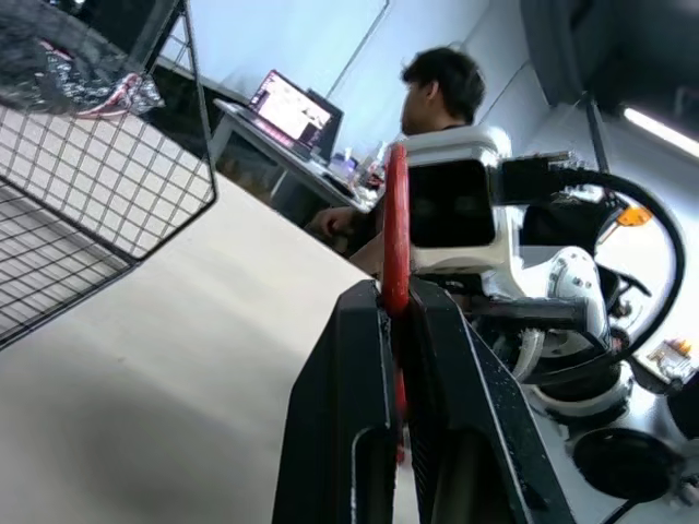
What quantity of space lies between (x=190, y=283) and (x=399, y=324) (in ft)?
0.906

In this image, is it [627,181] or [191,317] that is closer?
[627,181]

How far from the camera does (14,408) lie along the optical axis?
6.44 inches

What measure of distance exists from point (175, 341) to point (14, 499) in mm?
123

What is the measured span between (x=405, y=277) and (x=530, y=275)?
160 millimetres

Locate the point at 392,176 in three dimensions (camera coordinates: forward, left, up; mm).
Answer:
(95, -8, 19)

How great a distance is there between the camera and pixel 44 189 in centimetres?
30.9

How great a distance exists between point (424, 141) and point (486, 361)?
0.418 feet

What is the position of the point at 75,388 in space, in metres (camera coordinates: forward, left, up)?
(0.189, 0.123, -0.055)

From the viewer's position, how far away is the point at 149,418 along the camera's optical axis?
200 millimetres

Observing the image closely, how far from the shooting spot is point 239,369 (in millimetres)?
275

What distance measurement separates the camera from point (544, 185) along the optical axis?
16.4 cm

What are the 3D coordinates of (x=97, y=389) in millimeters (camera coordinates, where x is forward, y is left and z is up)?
(196, 118, -58)

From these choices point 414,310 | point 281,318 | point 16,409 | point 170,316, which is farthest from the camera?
point 281,318

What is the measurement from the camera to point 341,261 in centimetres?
62.7

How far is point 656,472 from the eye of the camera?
0.287 metres

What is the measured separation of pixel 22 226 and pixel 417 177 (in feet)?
0.800

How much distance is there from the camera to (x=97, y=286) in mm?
254

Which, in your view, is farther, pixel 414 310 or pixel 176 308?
pixel 176 308

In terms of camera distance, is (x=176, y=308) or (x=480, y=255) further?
(x=176, y=308)

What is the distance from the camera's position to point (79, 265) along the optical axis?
26.2 cm

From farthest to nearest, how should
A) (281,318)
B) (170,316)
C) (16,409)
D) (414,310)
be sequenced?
(281,318)
(170,316)
(16,409)
(414,310)

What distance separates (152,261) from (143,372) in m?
0.119
